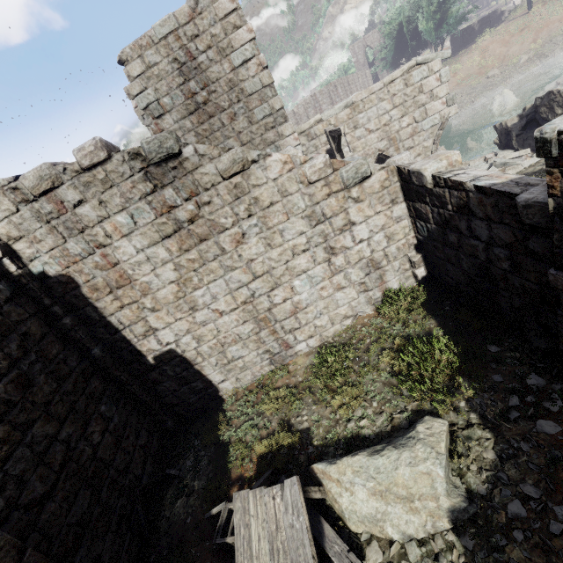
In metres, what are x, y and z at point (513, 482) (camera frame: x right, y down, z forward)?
(3.12, 2.71, 3.79)

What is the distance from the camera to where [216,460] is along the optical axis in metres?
6.79

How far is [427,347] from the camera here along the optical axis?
6117 mm

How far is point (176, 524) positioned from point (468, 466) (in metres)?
5.87

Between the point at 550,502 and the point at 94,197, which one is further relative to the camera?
the point at 94,197

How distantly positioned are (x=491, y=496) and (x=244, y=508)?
3.63 meters

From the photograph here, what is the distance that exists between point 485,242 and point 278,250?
4184 millimetres

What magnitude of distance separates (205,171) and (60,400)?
5666 mm

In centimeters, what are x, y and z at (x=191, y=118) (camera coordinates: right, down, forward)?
(-316, -572, 988)

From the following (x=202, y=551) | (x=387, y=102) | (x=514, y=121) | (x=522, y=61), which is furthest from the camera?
(x=522, y=61)

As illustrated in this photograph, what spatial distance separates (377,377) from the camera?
6.24m

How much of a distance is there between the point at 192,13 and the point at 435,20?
43.6 m

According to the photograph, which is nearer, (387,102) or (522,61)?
(387,102)

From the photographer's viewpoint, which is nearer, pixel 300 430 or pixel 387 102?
pixel 300 430

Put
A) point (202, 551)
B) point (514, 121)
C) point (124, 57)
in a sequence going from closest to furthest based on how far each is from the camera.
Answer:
point (202, 551) < point (124, 57) < point (514, 121)

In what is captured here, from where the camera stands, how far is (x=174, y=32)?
29.0 feet

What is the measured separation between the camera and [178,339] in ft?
24.4

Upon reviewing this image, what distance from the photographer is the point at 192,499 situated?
20.7ft

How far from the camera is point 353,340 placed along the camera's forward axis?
7.53m

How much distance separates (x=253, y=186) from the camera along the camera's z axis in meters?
6.33

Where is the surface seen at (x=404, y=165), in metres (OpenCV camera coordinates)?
(2.84, -2.67, 6.51)

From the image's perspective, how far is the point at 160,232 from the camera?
21.0ft

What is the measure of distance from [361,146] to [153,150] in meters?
8.61
